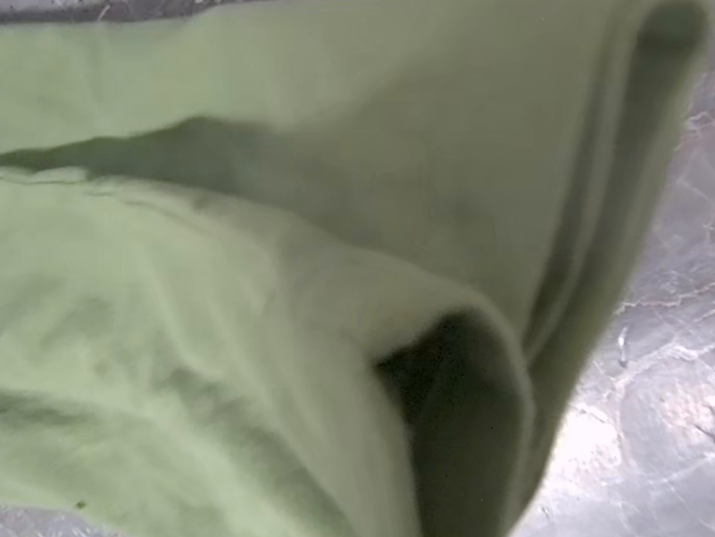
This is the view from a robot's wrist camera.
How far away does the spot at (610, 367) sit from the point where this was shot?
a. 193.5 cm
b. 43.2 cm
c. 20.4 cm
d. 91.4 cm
c
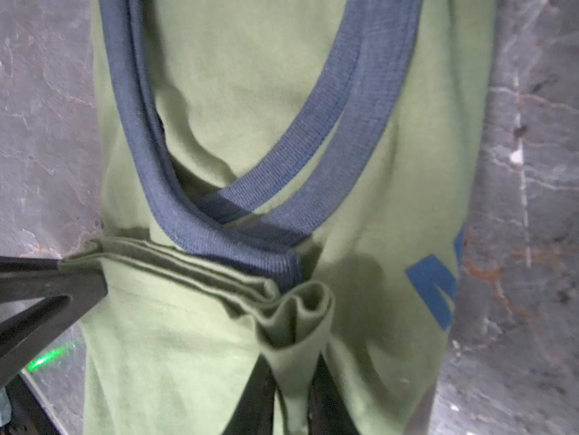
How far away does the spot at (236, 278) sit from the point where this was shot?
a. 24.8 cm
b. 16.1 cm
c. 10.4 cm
c
